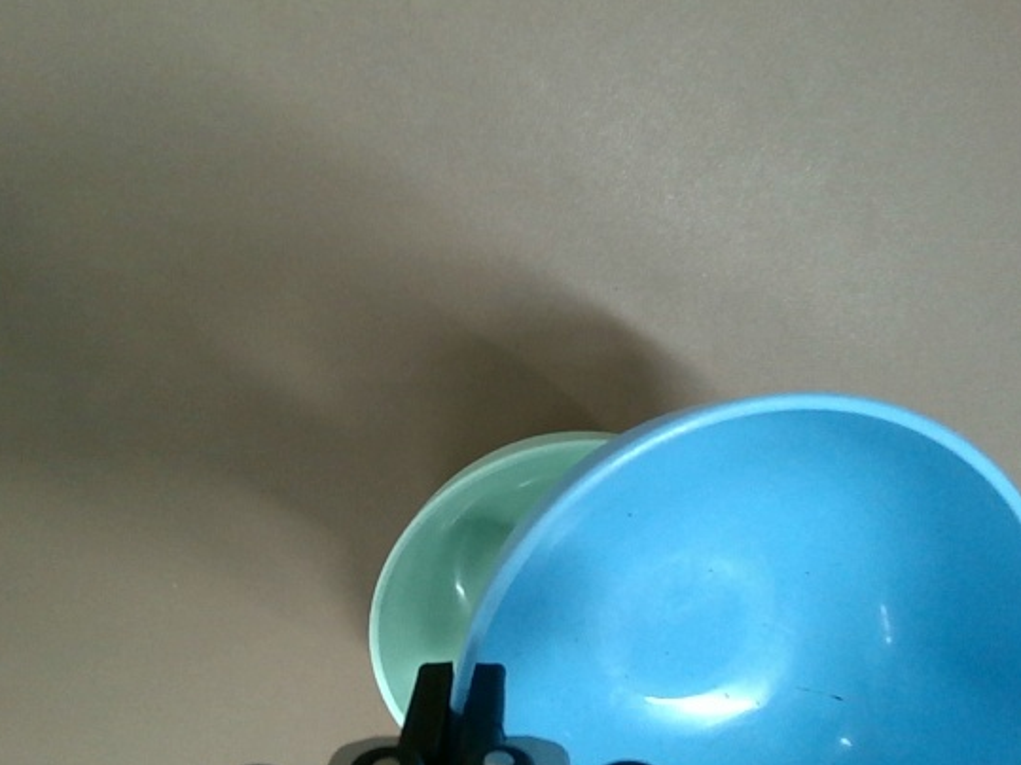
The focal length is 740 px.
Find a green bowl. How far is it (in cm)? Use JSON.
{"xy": [463, 570], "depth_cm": 25.8}
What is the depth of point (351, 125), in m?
0.232
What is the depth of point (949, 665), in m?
0.176
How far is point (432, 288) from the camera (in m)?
0.249
